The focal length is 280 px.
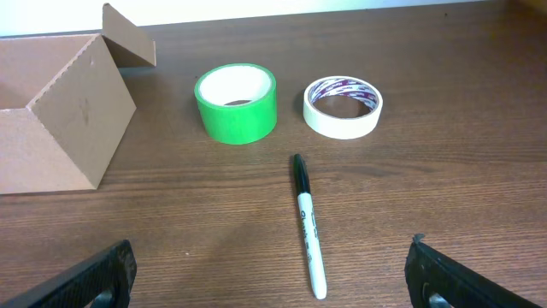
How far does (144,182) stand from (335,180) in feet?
0.63

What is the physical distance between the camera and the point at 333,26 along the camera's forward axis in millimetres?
513

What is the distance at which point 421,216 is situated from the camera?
24.2 centimetres

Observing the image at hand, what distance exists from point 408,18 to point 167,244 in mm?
563

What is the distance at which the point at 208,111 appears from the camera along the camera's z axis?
290 millimetres

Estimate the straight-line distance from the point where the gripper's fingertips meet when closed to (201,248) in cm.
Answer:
15.3

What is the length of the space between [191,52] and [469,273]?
479 mm

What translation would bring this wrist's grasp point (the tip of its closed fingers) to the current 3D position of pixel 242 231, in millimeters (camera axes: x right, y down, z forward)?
(-24, 33, 144)

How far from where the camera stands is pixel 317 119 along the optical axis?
30.9 centimetres

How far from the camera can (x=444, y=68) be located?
1.318 ft

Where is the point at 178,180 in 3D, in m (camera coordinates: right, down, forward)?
(-0.093, 0.028, 0.279)

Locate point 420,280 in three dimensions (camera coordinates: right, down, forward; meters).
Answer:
(0.047, 0.040, 0.086)

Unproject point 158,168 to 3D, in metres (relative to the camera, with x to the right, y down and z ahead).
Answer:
(-0.118, 0.017, 0.291)

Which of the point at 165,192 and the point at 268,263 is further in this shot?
the point at 165,192

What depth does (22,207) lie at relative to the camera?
10.44 inches

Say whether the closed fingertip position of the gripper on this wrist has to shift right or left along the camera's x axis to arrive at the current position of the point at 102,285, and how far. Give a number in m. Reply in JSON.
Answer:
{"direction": "left", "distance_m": 0.047}

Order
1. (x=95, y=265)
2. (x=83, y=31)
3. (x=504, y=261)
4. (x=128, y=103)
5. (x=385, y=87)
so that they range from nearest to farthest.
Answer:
(x=95, y=265), (x=504, y=261), (x=128, y=103), (x=385, y=87), (x=83, y=31)

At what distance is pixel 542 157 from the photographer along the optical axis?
28.0 cm

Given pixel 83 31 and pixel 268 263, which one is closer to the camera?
pixel 268 263

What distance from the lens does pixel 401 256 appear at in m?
0.22

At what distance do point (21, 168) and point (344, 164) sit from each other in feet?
1.00

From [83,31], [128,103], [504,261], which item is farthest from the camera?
[83,31]

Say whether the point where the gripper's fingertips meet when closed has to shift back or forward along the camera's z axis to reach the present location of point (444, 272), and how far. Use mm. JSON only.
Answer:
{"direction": "back", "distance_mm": 21}

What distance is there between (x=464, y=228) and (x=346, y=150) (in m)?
0.12

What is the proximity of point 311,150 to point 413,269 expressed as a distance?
0.702 feet

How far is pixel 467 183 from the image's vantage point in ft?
0.86

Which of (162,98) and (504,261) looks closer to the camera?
(504,261)
